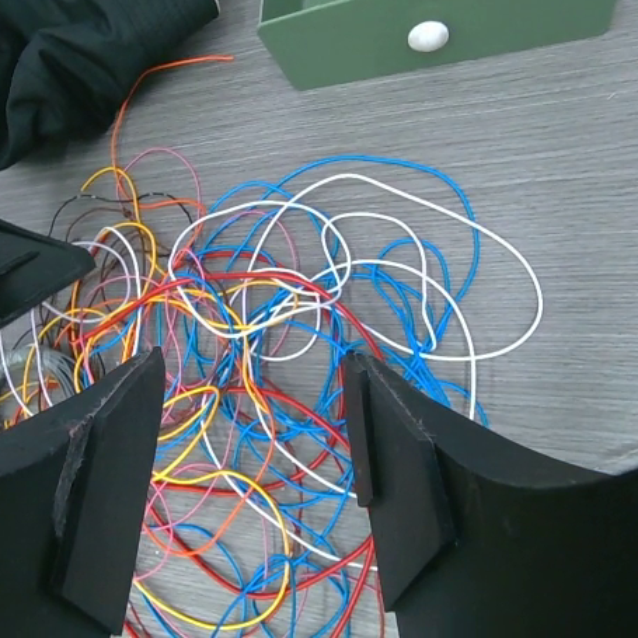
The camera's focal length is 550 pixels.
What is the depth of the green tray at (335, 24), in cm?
29.6
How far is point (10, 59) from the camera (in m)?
0.389
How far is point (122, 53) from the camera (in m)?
0.371
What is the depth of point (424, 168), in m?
0.319
